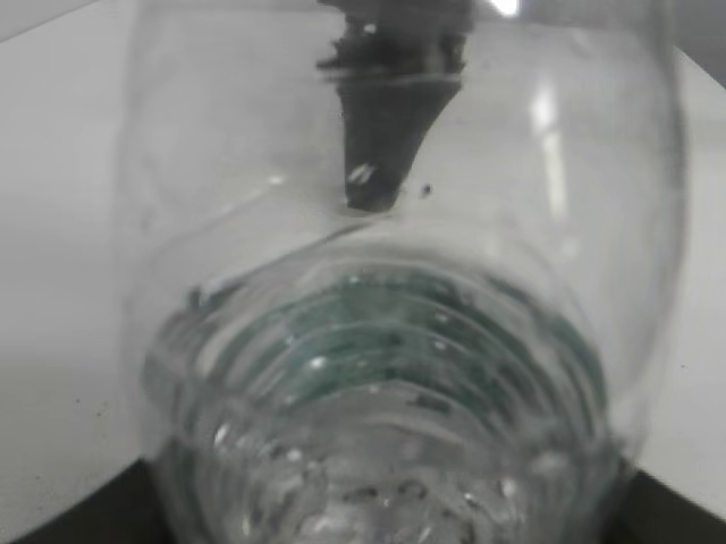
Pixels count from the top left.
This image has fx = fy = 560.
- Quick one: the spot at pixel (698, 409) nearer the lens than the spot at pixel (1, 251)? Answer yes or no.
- Yes
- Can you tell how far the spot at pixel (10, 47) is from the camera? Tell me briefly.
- Approximately 19.3 in.
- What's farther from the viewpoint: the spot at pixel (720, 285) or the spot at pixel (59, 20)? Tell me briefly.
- It would be the spot at pixel (59, 20).
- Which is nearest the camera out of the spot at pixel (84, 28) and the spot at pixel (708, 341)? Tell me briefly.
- The closer one is the spot at pixel (708, 341).
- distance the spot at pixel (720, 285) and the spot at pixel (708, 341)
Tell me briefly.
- They're about 1.6 in apart.
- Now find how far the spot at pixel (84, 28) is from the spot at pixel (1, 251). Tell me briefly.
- The distance is about 14.8 in.
